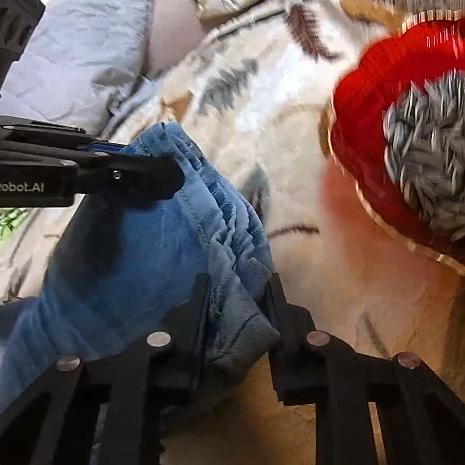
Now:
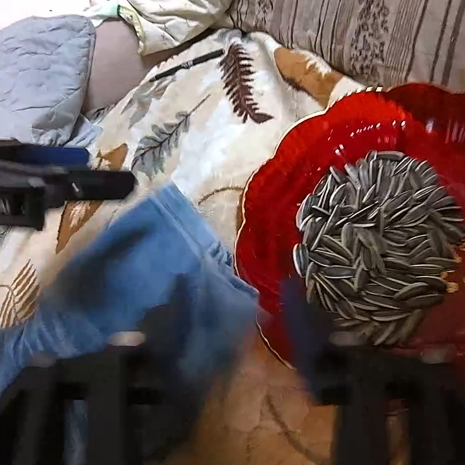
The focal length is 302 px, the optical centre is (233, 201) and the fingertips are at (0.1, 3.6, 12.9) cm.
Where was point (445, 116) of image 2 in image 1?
out of view
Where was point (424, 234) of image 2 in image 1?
out of view
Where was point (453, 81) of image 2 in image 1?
out of view
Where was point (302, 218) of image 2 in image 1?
[389, 128]
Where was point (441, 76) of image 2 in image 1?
out of view
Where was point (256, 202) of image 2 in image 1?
[341, 112]
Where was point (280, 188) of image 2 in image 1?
[363, 101]
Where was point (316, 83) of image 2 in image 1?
[386, 18]
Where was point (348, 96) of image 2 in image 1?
[419, 24]
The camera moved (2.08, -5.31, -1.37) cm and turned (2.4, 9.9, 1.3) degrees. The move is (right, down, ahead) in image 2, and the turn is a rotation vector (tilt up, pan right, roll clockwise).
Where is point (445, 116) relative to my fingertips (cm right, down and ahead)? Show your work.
In image 1: out of view, so can't triangulate
Depth ≈ 17.0 cm
Right of the camera ≈ 15.1 cm
Down from the camera ≈ -6.1 cm
From the fingertips = (right, down, depth) − fingertips = (15.1, -6.1, 17.0) − (0.1, 3.6, 12.9) = (15.0, -9.7, 4.1) cm
Would the fingertips close on that exact spot? no
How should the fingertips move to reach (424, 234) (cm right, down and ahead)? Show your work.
In image 1: out of view, so can't triangulate
Depth ≈ 15.8 cm
Right of the camera ≈ 11.7 cm
Down from the camera ≈ 2.0 cm
From the fingertips = (right, down, depth) − fingertips = (11.7, 2.0, 15.8) − (0.1, 3.6, 12.9) = (11.6, -1.6, 2.9) cm
Would the fingertips close on that exact spot? no
